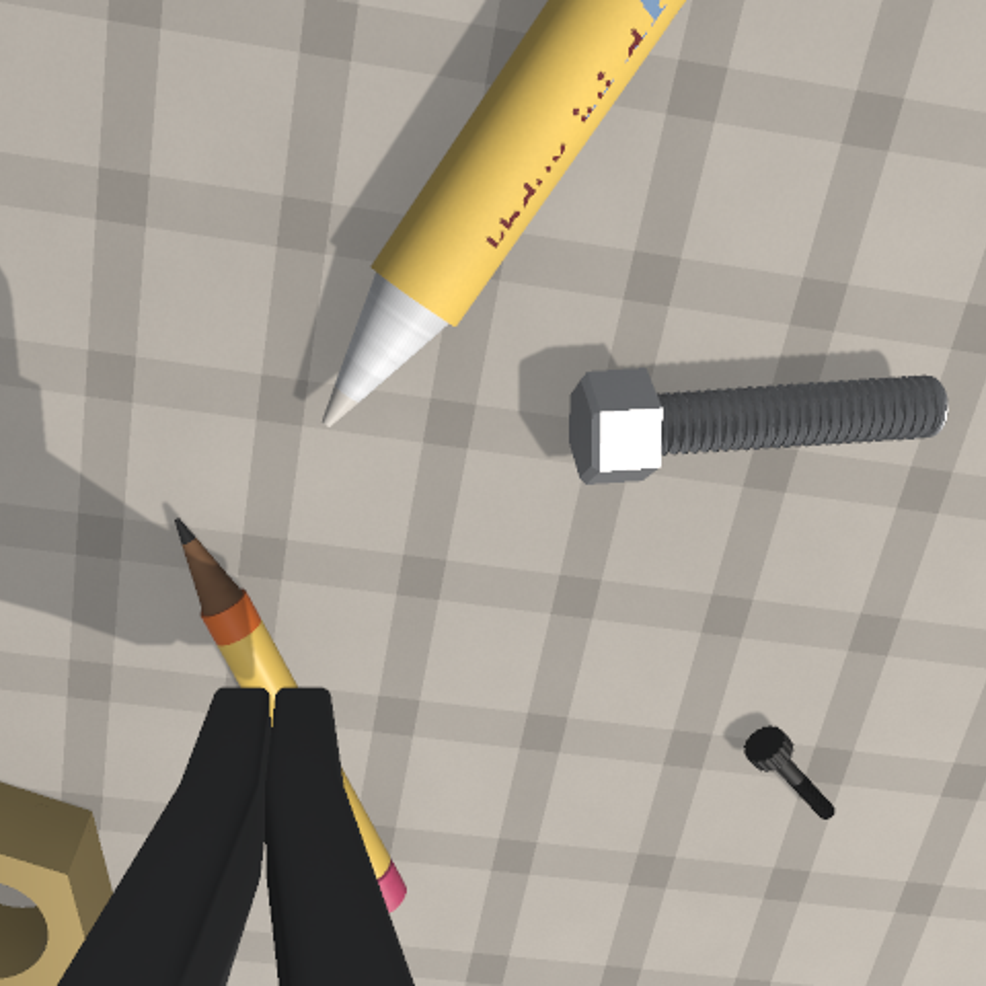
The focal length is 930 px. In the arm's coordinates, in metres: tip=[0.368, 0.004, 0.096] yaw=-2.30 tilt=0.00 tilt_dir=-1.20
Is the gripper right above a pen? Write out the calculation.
Pen: pixel (268, 670)
Spot straight below the gripper: (283, 643)
Gap right in the picture ≈ -0.003 m
Gap up in the picture ≈ -0.001 m
Picture right, in the arm's axes = (cos(yaw), sin(yaw)) = (cos(-2.30), sin(-2.30)) = (-0.666, -0.746)
Picture up, in the arm's axes = (-sin(yaw), cos(yaw)) = (0.746, -0.666)
Move = gap right × picture right + gap up × picture up = -0.003 × (-0.666, -0.746) + (-0.001) × (0.746, -0.666) = (0.001, 0.003) m
New position = tip + move = (0.368, 0.004) + (0.001, 0.003) = (0.369, 0.007) m
Distance to move = √(0.001² + 0.003²) = 0.003 m
Lined up (within 0.02 m)? 0.003 < 0.02, so yes
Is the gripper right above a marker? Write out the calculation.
Marker: pixel (496, 179)
Spot straight below the gripper: (283, 643)
Gap right in the picture ≈ 0.036 m
Gap up in the picture ≈ 0.091 m
Picture right, in the arm's axes = (cos(yaw), sin(yaw)) = (cos(-2.30), sin(-2.30)) = (-0.666, -0.746)
Picture up, in the arm's axes = (-sin(yaw), cos(yaw)) = (0.746, -0.666)
Move = gap right × picture right + gap up × picture up = 0.036 × (-0.666, -0.746) + 0.091 × (0.746, -0.666) = (0.044, -0.087) m
New position = tip + move = (0.368, 0.004) + (0.044, -0.087) = (0.412, -0.083) m
Distance to move = √(0.044² + (-0.087)²) = 0.097 m
Lined up (within 0.02 m)? 0.097 ≥ 0.02, so no
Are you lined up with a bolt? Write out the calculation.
Bolt: pixel (646, 422)
Spot straight below the gripper: (283, 643)
Gap right in the picture ≈ 0.065 m
Gap up in the picture ≈ 0.052 m
Picture right, in the arm's axes = (cos(yaw), sin(yaw)) = (cos(-2.30), sin(-2.30)) = (-0.666, -0.746)
Picture up, in the arm's axes = (-sin(yaw), cos(yaw)) = (0.746, -0.666)
Move = gap right × picture right + gap up × picture up = 0.065 × (-0.666, -0.746) + 0.052 × (0.746, -0.666) = (-0.004, -0.083) m
New position = tip + move = (0.368, 0.004) + (-0.004, -0.083) = (0.364, -0.079) m
Distance to move = √((-0.004)² + (-0.083)²) = 0.083 m
Lined up (within 0.02 m)? 0.083 ≥ 0.02, so no
